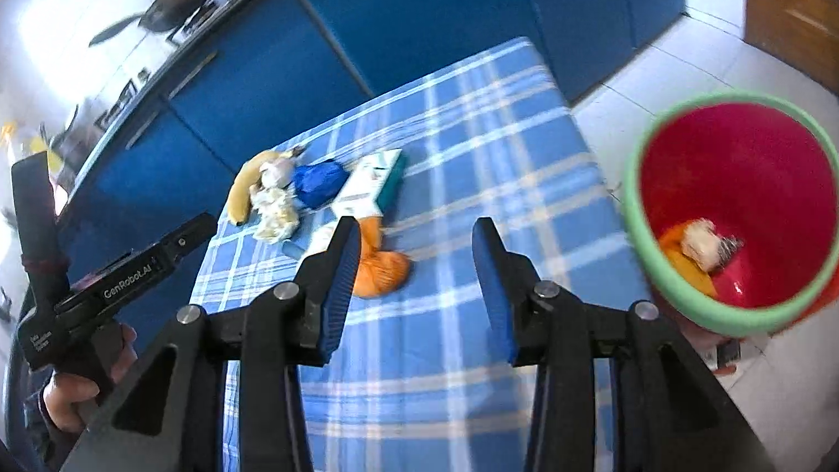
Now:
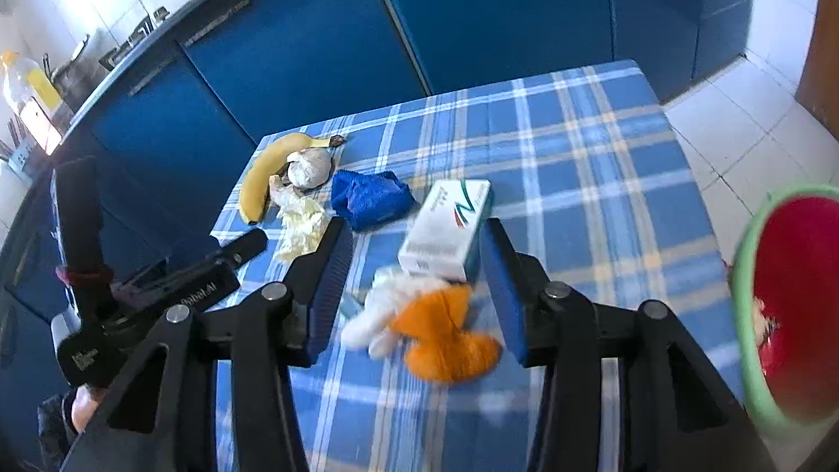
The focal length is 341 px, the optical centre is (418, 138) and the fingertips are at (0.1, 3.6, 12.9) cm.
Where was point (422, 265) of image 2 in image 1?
[348, 210]
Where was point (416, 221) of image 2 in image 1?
[347, 186]
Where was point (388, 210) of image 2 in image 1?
[332, 186]
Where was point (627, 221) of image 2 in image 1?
[509, 155]
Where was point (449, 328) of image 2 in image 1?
[368, 249]
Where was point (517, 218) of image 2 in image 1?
[423, 172]
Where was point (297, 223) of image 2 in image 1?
[268, 208]
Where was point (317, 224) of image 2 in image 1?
[281, 204]
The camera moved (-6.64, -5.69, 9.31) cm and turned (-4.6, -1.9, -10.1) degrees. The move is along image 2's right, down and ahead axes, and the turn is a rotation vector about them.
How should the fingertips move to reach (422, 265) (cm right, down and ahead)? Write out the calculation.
Same point in image 1: (348, 210)
Lens distortion: small
Corrected for the turn = (348, 210) rotated by (4.6, 1.9, 10.1) degrees = (352, 169)
Disparity in y = 169 - 265 = -96 px
Pixels from centre = 169 - 138 = 31 px
Depth = (focal length × move down - pixels from centre × move ahead) / disparity = (341 × (-5.69) - 31 × 9.31) / (-96) = (-1940.29 - 288.61) / (-96) = -2228.9 / (-96) = 23.2 cm
Right of the camera ≈ 0.3 cm
Down from the camera ≈ 9.1 cm
Offset = (right, down, depth) - fingertips = (0.3, 9.1, 23.2) - (0.1, 3.6, 12.9) = (0.2, 5.5, 10.3) cm
Would closing now pinch that exact spot? no
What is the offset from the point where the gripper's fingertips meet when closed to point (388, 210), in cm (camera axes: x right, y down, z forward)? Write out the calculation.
Same point in image 1: (332, 186)
Lens distortion: small
Corrected for the turn = (332, 186) rotated by (4.6, 1.9, 10.1) degrees = (340, 144)
Disparity in y = 144 - 210 = -66 px
Pixels from centre = 144 - 138 = 6 px
Depth = (focal length × move down - pixels from centre × move ahead) / disparity = (341 × (-5.69) - 6 × 9.31) / (-66) = (-1940.29 - 55.86) / (-66) = -1996.15 / (-66) = 30.2 cm
Right of the camera = (x - centre x) × depth / focal length = (388 - 418) × 30.2 / 341 = -2.7 cm
Down from the camera = (y - centre y) × depth / focal length = (210 - 138) × 30.2 / 341 = 6.4 cm
Offset = (right, down, depth) - fingertips = (-2.7, 6.4, 30.2) - (0.1, 3.6, 12.9) = (-2.8, 2.8, 17.3) cm
Would closing now pinch that exact spot? no
